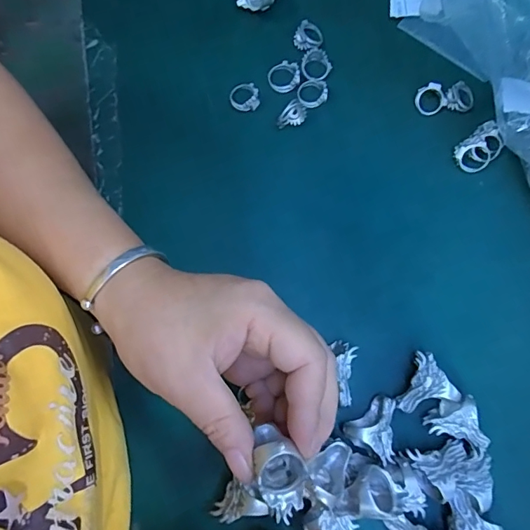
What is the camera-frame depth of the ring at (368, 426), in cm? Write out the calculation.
Opposite edges: (384, 395), (384, 466)
Actual span parallel to the image plane ≈ 4.4 cm
Apparent span = 466 − 395 = 71 px
Focal length ≈ 440 px
Distance from the camera = focal length × actual span ÷ apparent span = 440 × 4.4 ÷ 71 = 27.3 cm
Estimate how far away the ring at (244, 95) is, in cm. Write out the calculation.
Opposite edges: (228, 97), (259, 97)
Actual span parallel to the image plane ≈ 2.3 cm
Apparent span = 259 − 228 = 31 px
Distance from the camera = focal length × actual span ÷ apparent span = 440 × 2.3 ÷ 31 = 32.6 cm
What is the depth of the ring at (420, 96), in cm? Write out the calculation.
Opposite edges: (431, 81), (430, 116)
Actual span parallel to the image plane ≈ 2.5 cm
Apparent span = √((431 − 430)² + (116 − 81)²) = 35 px
Distance from the camera = focal length × actual span ÷ apparent span = 440 × 2.5 ÷ 35 = 31.4 cm
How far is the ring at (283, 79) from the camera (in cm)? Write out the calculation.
Opposite edges: (283, 60), (283, 93)
Actual span parallel to the image plane ≈ 2.5 cm
Apparent span = 93 − 60 = 33 px
Distance from the camera = focal length × actual span ÷ apparent span = 440 × 2.5 ÷ 33 = 33.3 cm
